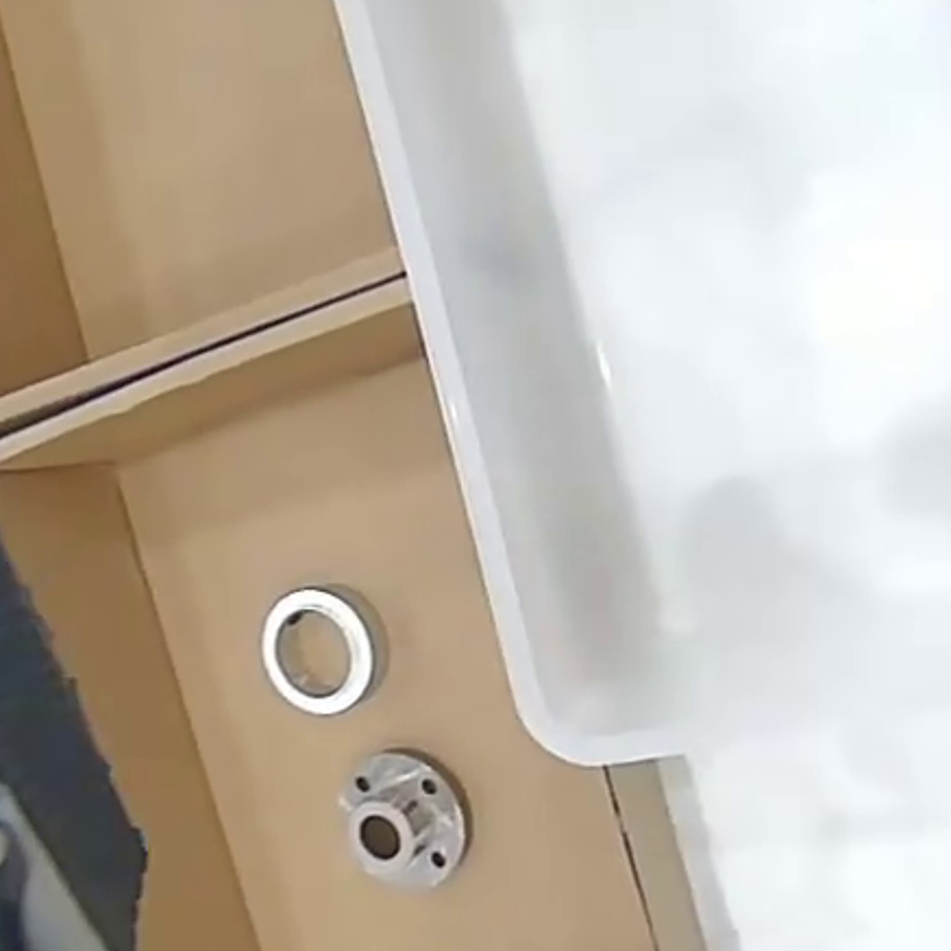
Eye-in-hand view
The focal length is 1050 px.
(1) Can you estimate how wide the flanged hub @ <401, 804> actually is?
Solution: About 4.9cm across.
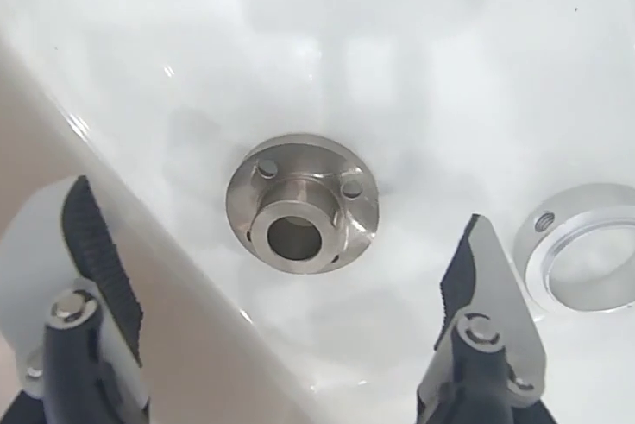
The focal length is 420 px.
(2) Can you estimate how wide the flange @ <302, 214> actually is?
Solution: About 5.2cm across.
